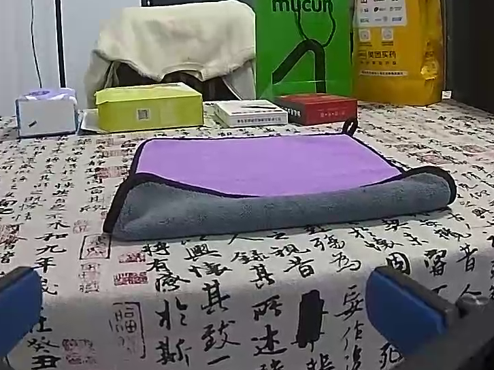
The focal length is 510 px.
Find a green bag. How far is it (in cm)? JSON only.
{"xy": [301, 7], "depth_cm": 93.1}
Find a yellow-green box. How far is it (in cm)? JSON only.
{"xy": [168, 105], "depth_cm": 81.3}
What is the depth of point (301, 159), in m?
0.59
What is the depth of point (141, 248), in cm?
37.1
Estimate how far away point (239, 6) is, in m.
1.81
